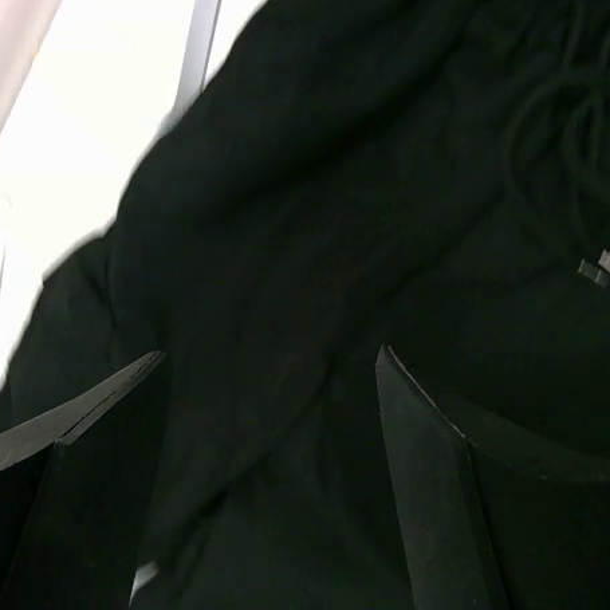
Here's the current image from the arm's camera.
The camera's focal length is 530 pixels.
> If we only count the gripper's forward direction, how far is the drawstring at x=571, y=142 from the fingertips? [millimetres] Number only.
113
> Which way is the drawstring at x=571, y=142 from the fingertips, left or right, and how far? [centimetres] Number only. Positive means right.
+12.6
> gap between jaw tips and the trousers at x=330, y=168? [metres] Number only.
0.165
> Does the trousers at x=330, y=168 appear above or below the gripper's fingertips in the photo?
above
